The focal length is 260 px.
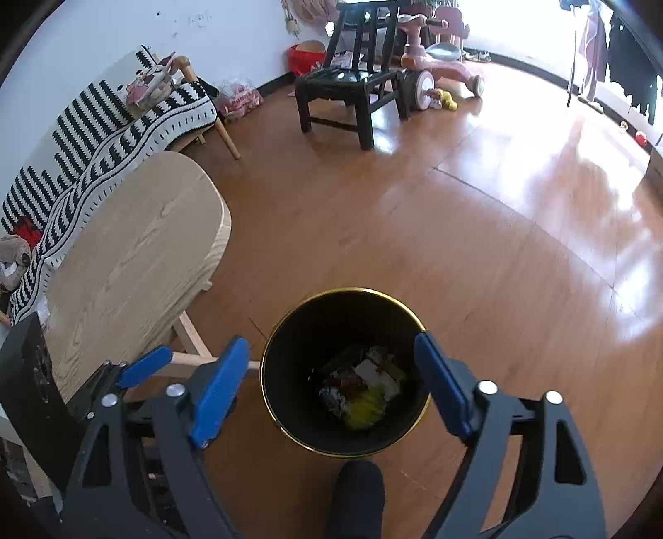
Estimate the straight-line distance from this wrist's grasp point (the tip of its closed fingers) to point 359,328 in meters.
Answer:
0.381

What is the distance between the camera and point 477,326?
0.543 m

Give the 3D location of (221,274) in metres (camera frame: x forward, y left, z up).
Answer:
(0.802, 0.375, -0.008)

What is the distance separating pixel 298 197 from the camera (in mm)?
896

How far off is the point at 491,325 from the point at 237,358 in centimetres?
62.4

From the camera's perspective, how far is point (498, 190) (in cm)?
72.5

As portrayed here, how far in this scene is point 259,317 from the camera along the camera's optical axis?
0.691m

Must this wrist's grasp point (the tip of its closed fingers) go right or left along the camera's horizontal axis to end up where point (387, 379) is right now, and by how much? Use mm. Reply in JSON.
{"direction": "right", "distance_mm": 111}

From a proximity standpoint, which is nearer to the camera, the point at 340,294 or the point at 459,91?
the point at 340,294

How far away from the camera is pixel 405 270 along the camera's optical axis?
2.179ft

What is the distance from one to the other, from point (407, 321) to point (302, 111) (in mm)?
1123

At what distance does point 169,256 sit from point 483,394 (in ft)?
0.959

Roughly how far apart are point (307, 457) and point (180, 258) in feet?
1.717

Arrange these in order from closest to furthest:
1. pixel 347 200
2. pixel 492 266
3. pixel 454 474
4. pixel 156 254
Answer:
pixel 156 254 < pixel 454 474 < pixel 492 266 < pixel 347 200

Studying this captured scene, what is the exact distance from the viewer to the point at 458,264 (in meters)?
0.635

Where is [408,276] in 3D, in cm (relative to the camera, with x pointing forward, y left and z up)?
(65.3, -20.2, -1.2)

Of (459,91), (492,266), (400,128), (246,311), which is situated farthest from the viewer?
(459,91)

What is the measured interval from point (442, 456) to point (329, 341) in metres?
0.377

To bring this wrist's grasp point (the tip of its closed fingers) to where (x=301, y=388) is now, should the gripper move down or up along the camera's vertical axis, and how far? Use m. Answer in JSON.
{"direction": "down", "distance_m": 0.189}

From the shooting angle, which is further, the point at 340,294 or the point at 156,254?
the point at 340,294

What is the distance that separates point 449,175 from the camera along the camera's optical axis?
804 millimetres

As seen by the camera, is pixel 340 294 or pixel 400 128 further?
pixel 400 128

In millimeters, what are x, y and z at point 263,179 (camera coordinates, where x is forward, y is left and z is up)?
(1011, 293, 393)

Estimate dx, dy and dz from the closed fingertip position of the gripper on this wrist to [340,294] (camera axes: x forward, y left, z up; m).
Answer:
(0.257, -0.011, 0.003)

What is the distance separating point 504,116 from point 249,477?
6.120 ft

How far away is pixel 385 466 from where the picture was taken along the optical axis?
1.426 ft

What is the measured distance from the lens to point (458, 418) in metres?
0.063
